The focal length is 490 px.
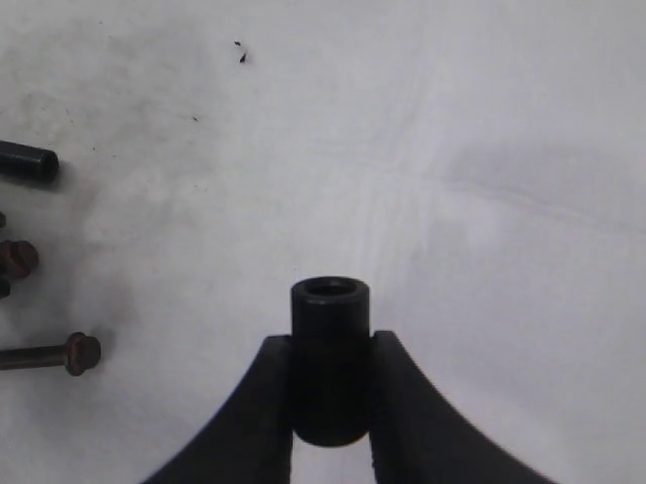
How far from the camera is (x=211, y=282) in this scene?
25.7 cm

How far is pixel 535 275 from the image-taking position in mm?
262

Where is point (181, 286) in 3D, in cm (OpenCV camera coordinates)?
(-7.5, 3.4, 25.6)

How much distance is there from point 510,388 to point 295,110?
185 mm

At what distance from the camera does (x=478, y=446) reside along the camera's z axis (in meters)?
0.073

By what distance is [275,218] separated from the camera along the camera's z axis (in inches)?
10.50

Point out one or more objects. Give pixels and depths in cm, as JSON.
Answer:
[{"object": "held sleeve", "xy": [329, 301], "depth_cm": 10.2}]

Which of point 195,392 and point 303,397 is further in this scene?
point 195,392

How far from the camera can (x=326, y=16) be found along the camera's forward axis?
11.11 inches

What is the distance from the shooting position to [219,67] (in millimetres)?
277

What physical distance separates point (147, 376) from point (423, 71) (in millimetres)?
216

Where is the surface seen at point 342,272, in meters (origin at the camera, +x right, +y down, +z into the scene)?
(0.008, 0.027, 0.261)

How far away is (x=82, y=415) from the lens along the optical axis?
24.1 cm

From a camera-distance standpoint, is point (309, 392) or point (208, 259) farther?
point (208, 259)

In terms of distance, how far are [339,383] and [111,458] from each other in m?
0.187

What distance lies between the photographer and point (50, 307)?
251mm

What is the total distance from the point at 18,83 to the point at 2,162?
0.049m
